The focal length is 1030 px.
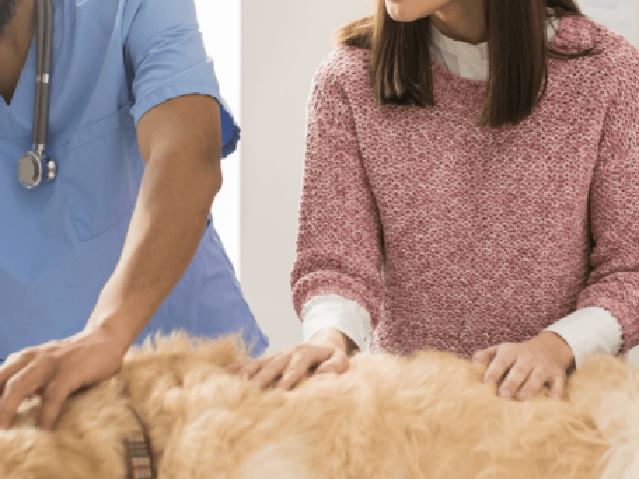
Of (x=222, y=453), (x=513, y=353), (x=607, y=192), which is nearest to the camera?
(x=222, y=453)

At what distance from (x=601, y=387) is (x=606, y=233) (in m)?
0.35

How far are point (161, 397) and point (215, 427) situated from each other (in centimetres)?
9

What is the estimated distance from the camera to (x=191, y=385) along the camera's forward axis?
3.86 ft

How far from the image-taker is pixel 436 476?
114 centimetres

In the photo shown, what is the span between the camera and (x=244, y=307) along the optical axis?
183 cm

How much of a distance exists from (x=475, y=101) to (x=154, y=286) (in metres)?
0.58

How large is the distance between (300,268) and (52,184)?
44cm

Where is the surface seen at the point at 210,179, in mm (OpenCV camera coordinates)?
(-159, -88, 1522)

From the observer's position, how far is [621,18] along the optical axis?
4.06m

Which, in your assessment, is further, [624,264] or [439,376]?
[624,264]

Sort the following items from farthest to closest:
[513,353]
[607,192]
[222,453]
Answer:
[607,192]
[513,353]
[222,453]

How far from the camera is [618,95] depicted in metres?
1.53

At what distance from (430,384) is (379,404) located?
8 centimetres

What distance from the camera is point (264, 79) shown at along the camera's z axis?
10.7 feet

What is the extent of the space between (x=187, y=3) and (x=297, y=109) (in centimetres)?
157

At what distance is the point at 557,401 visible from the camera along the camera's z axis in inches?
47.9

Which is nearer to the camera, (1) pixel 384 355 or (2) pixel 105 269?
(1) pixel 384 355

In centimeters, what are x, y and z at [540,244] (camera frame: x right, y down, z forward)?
(33, 1, 153)

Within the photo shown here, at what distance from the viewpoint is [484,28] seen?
5.25 feet

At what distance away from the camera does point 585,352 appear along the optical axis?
4.52ft

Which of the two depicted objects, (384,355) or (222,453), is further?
(384,355)

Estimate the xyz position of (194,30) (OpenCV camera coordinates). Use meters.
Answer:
(-0.21, -0.34, 1.69)
